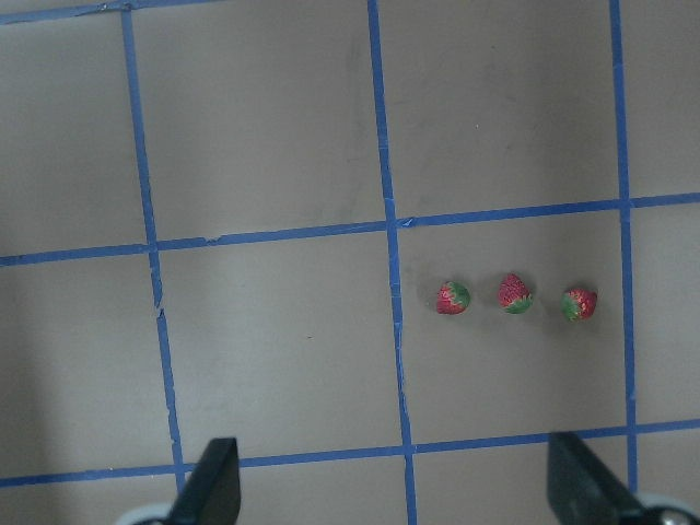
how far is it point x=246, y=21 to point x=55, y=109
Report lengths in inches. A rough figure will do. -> About 8 inches.
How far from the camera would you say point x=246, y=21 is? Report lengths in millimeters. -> About 496 millimeters.
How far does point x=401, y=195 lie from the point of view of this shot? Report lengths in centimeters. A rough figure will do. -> About 51 centimeters.
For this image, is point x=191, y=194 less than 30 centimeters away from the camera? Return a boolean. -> False
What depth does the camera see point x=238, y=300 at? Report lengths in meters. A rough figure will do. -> About 0.52 meters.
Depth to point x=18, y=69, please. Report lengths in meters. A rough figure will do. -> About 0.50 meters.
